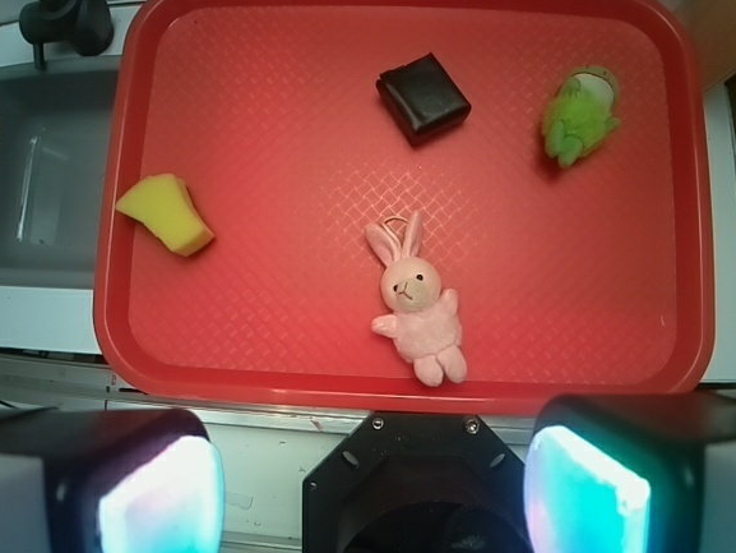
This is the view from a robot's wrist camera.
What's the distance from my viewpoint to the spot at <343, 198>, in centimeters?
29.9 cm

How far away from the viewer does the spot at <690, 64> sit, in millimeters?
286 mm

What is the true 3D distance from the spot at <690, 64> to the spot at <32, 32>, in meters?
0.504 m

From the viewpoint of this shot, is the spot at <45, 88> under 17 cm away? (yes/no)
no

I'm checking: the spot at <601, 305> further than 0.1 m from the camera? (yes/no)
yes

